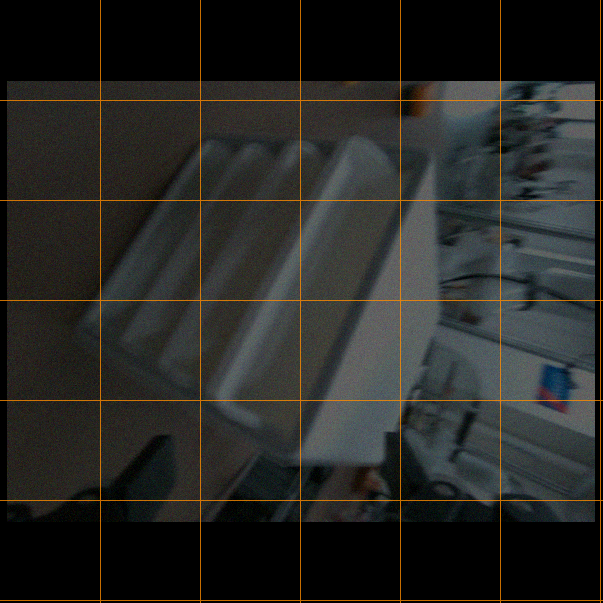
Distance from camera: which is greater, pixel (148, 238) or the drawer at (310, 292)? pixel (148, 238)
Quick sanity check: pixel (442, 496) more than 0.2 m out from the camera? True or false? false
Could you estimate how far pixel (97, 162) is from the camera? 0.349 m
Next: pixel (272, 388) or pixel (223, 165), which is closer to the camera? pixel (272, 388)
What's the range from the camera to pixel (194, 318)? 0.313 m
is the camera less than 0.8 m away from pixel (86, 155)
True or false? true
